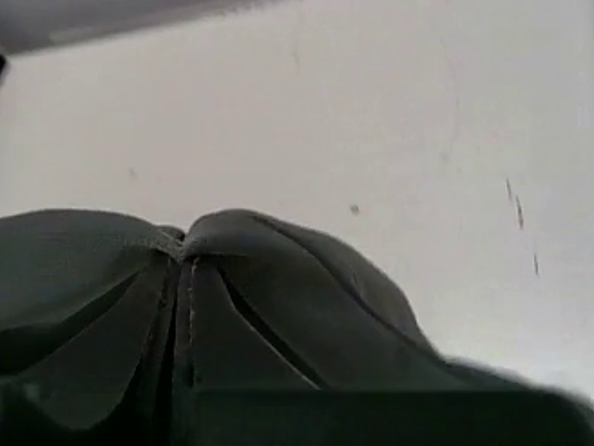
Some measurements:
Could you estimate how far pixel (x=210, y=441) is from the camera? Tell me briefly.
The depth is 3.3 centimetres.

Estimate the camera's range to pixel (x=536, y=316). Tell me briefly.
Looks like 44.1 centimetres.

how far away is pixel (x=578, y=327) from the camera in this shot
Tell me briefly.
Maybe 43.0 centimetres.

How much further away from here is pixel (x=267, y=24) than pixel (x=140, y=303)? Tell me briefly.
Pixel (x=267, y=24) is 51.1 centimetres farther back.

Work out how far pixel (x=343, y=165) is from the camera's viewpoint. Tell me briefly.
Somewhere near 52.8 centimetres.

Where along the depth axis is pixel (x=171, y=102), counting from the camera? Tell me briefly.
I'd say 61.5 centimetres.

